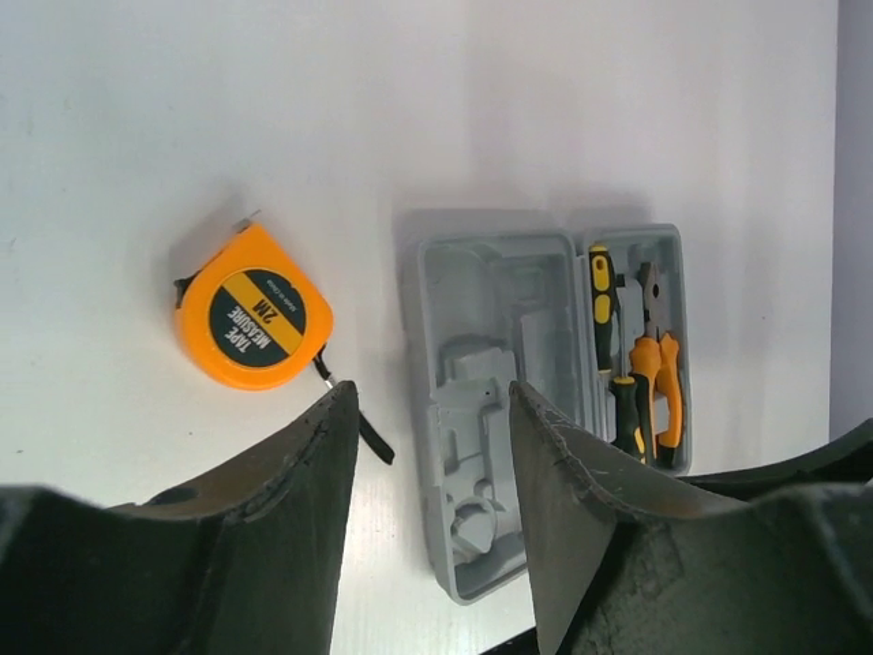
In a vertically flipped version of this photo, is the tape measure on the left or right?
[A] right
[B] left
B
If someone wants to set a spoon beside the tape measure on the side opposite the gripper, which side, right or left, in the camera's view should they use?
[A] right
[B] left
B
